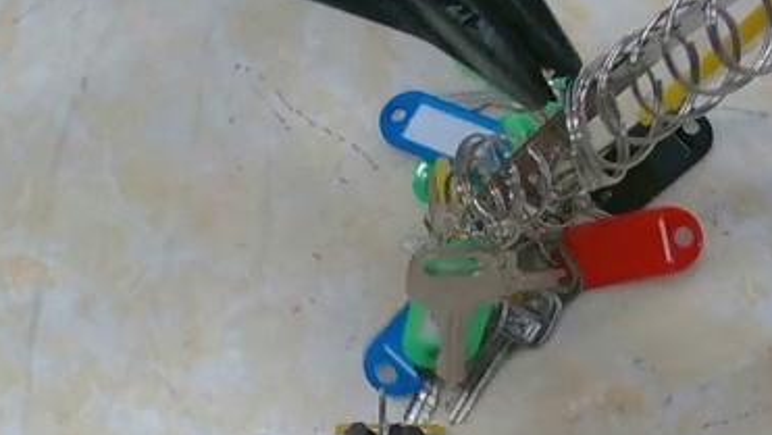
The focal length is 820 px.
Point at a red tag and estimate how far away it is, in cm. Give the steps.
Position in the image: (650, 242)
Edges: (572, 258), (701, 233)
Apparent size = sqrt((701 - 572)^2 + (258 - 233)^2) = 131 px
Real size ≈ 4.2 cm
Distance = focal length * real size / apparent size = 820 * 4.2 / 131 = 26.3 cm
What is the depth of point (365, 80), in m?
0.294
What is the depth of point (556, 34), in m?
0.151
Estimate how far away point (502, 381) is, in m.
0.266
